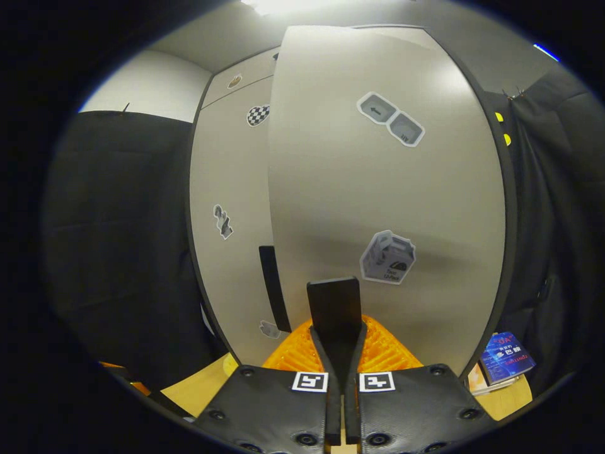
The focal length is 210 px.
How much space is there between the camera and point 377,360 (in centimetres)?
7.7

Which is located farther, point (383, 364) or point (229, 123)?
point (229, 123)

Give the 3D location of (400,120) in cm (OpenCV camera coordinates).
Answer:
(10.1, -13.6, 17.6)

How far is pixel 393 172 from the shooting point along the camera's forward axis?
0.189m

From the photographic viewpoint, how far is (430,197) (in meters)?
0.179

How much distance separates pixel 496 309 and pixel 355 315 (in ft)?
0.748

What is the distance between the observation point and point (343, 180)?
8.23 inches

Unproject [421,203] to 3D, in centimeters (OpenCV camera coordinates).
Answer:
(12.2, -2.8, 18.3)

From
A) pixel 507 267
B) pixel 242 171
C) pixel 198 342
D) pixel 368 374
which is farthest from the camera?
pixel 198 342

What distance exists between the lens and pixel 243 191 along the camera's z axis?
0.999 feet

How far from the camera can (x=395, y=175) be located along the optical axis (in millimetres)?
189

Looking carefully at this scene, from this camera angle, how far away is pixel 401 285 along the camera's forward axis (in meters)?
0.202

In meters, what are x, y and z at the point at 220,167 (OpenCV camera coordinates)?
(-0.150, -0.117, 0.325)

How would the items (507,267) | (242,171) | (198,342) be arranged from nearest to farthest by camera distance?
(507,267), (242,171), (198,342)

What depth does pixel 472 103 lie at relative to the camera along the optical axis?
0.136m

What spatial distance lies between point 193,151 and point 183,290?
0.994m

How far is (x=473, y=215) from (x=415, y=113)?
0.486 ft

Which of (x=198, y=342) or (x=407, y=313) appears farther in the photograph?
(x=198, y=342)

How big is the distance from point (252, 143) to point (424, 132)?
24.7 centimetres

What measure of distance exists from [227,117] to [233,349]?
580mm

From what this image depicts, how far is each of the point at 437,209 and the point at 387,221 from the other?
0.057 metres

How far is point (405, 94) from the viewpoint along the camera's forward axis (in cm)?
16.8
